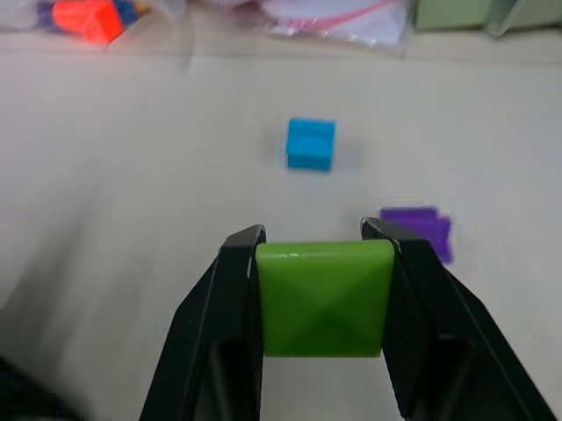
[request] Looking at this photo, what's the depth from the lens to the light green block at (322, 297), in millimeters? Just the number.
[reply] 74
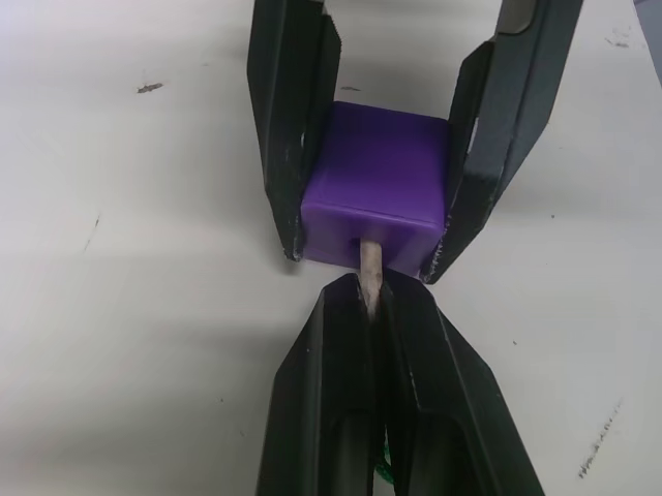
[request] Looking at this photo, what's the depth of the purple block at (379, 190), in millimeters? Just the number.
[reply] 82
